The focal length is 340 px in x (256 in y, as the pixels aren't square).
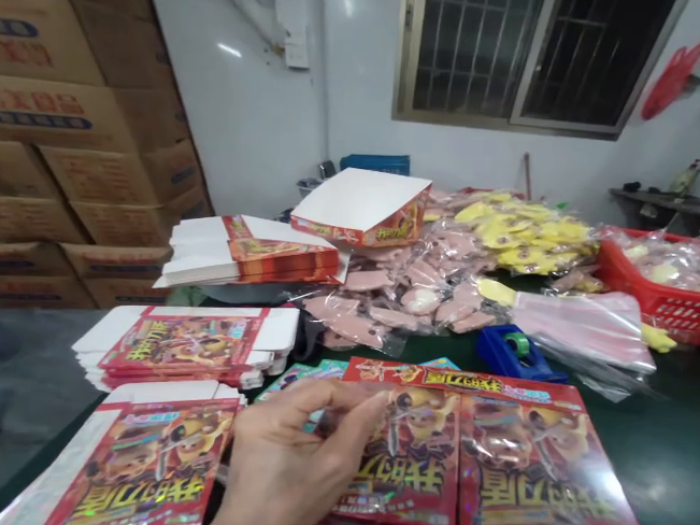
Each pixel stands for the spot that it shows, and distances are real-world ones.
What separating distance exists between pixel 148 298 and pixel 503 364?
6.202 feet

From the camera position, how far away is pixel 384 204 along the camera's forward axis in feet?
2.04

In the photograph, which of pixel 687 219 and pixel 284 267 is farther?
pixel 687 219

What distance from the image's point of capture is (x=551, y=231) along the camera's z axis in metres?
0.83

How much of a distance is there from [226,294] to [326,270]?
213 mm

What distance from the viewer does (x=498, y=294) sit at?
670mm

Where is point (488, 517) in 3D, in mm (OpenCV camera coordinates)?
(74, 187, 152)

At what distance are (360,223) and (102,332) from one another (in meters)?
0.41

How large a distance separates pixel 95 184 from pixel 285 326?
57.54 inches

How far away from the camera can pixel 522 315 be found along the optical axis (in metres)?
0.58

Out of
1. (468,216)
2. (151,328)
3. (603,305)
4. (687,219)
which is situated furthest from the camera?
(687,219)

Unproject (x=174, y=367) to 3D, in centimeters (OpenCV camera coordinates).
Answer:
(-19.6, 16.0, 40.6)

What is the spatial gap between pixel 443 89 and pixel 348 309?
2.22 meters

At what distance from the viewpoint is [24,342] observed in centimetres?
184.8

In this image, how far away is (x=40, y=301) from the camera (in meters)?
2.19

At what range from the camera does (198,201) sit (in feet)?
6.59

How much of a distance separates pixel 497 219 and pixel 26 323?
244.7 cm

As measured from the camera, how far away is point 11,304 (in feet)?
7.55

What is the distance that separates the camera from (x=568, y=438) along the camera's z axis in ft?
0.66

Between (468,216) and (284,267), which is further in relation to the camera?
(468,216)

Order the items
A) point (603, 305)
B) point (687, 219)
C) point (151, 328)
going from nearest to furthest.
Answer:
point (151, 328) < point (603, 305) < point (687, 219)

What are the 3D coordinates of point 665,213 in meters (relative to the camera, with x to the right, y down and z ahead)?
(1.988, -0.433, 1.945)

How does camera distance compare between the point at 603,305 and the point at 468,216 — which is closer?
the point at 603,305
